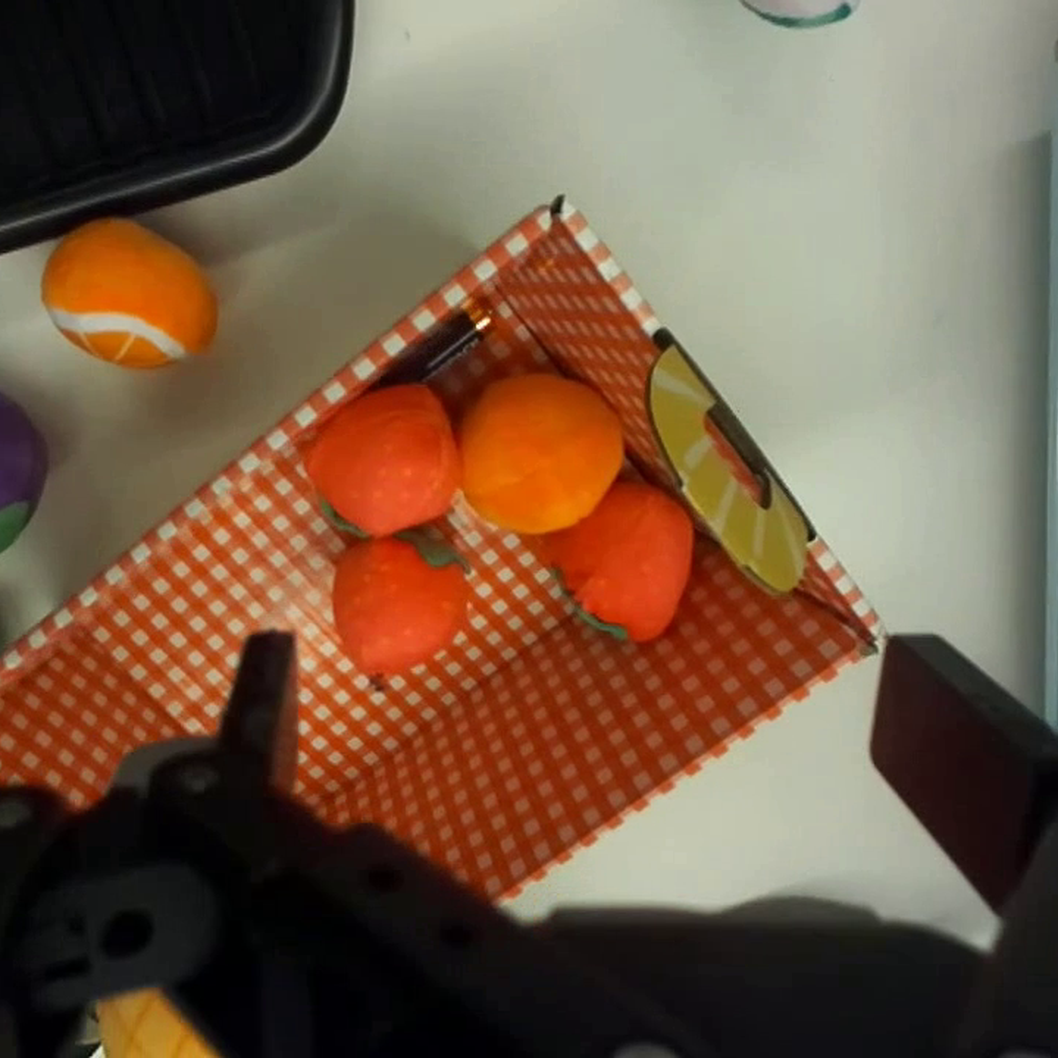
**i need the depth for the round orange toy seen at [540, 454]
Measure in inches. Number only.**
14.3

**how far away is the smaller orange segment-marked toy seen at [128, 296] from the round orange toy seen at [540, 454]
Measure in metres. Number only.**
0.143

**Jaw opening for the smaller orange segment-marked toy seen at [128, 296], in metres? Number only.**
0.056

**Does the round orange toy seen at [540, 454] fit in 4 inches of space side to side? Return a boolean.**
True

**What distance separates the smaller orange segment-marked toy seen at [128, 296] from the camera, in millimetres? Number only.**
338

